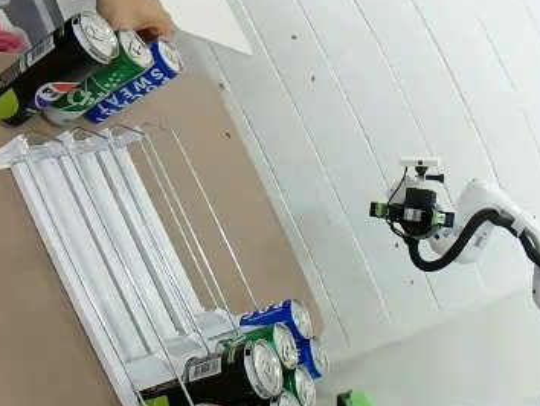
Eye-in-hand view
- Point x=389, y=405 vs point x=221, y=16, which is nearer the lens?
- Point x=221, y=16
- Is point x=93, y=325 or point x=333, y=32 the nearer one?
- Point x=93, y=325
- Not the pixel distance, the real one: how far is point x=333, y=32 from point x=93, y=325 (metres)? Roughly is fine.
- 1.8 meters
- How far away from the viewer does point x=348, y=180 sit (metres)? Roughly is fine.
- 2.1 meters
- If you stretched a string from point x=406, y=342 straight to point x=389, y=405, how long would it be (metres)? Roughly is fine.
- 0.3 meters
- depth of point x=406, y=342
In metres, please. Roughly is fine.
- 2.1 meters
